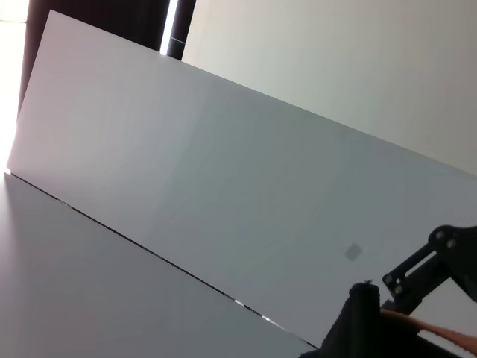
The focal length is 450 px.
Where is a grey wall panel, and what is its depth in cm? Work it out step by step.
Pixel: (223, 163)
Edge pixels: (200, 279), (271, 98)
Size in the image = sqrt((271 - 200)**2 + (279 - 98)**2) = 194 px
Actual size ~ 35.3 cm
Distance from the camera = focal length * actual size / size in the image = 450 * 35.3 / 194 = 81.9 cm
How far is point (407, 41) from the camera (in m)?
1.354
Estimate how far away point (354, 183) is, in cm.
72.2
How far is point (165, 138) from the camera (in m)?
0.831
